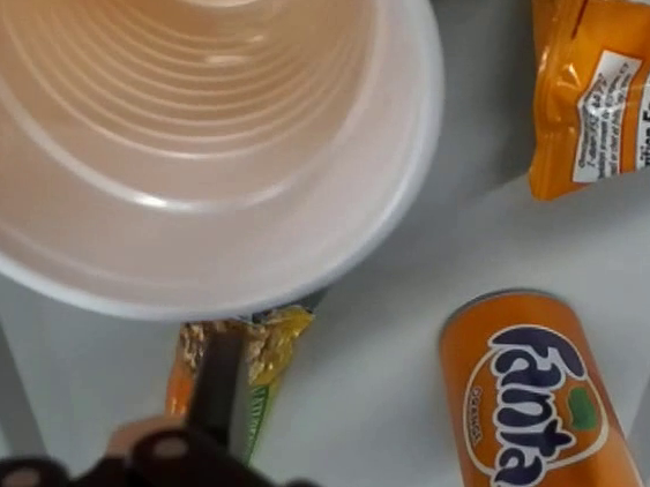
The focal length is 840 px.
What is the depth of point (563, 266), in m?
0.318
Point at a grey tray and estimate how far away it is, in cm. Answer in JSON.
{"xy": [380, 402], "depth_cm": 36.7}
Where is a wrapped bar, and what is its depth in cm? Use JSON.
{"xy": [275, 344], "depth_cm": 31.2}
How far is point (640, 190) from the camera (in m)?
0.296
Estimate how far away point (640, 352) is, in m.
0.349
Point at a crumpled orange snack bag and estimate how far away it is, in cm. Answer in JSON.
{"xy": [644, 67], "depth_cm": 21.4}
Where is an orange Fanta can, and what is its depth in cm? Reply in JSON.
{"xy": [539, 413], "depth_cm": 27.6}
